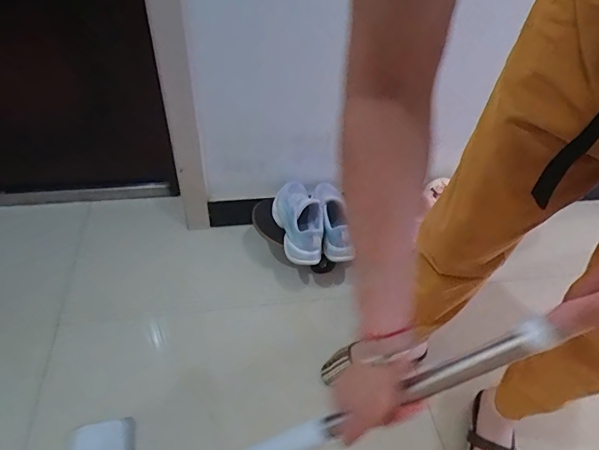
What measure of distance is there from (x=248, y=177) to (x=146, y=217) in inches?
14.99

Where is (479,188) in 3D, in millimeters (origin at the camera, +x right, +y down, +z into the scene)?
(234, -47, 546)

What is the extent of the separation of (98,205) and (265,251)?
1.624 ft

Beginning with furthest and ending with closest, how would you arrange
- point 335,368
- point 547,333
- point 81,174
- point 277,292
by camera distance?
point 81,174, point 277,292, point 335,368, point 547,333

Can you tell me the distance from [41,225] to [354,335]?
34.73 inches

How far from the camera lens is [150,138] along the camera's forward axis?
1.459 m

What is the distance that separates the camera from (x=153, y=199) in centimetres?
126.9

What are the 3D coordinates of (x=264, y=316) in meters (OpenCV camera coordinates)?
(-0.085, 0.225, 1.038)

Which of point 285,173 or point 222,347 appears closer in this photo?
point 222,347

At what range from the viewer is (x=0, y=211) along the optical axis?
1126 millimetres

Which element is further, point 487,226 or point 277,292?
point 277,292

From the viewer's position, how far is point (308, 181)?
3.717ft

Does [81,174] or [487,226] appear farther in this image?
[81,174]

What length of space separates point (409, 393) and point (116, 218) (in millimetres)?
1072

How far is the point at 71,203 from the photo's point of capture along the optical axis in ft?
3.869

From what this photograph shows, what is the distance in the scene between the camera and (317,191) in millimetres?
1135

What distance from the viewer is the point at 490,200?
1.796ft

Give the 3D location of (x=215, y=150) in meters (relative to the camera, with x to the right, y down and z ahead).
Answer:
(-0.203, -0.180, 1.015)

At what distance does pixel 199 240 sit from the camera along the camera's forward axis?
3.822 feet

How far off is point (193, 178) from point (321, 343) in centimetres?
52.5

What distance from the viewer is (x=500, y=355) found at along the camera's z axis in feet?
1.121

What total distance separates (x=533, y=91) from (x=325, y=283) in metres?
0.712

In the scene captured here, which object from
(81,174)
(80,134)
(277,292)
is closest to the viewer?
(277,292)
